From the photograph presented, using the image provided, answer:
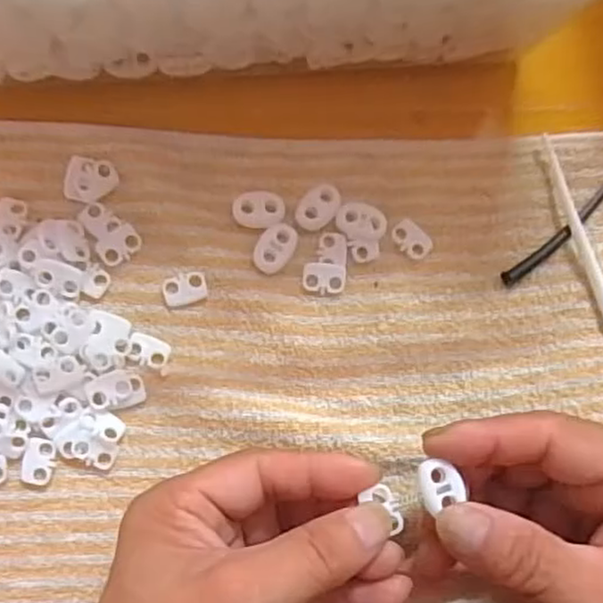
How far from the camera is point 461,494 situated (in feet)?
0.781

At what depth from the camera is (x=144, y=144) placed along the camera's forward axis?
0.303m

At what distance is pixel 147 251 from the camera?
0.292 meters

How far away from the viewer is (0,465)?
0.258m

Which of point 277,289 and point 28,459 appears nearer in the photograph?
point 28,459

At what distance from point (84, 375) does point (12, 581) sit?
86 millimetres

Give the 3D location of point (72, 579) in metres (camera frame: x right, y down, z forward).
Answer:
(-0.092, 0.112, 0.257)

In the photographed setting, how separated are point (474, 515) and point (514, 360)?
0.102 metres

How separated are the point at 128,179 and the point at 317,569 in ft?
0.588

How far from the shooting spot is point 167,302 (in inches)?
11.36

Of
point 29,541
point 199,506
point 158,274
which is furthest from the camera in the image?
point 158,274

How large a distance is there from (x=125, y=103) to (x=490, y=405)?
25.1 cm

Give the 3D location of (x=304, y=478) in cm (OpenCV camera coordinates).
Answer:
(0.1, 6.2, 23.5)

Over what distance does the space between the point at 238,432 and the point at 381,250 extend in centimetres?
10.2

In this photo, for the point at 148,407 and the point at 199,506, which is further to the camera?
the point at 148,407

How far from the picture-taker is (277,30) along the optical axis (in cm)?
27.5

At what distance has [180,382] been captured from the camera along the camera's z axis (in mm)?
281

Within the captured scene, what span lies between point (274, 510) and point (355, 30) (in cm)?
18.7

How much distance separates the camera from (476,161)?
1.089 ft

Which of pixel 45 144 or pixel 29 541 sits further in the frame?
pixel 45 144

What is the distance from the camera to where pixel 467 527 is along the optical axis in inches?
8.96

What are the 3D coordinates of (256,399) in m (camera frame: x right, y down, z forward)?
(-0.020, 0.042, 0.285)

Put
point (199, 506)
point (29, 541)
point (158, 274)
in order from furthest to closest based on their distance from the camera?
point (158, 274) → point (29, 541) → point (199, 506)
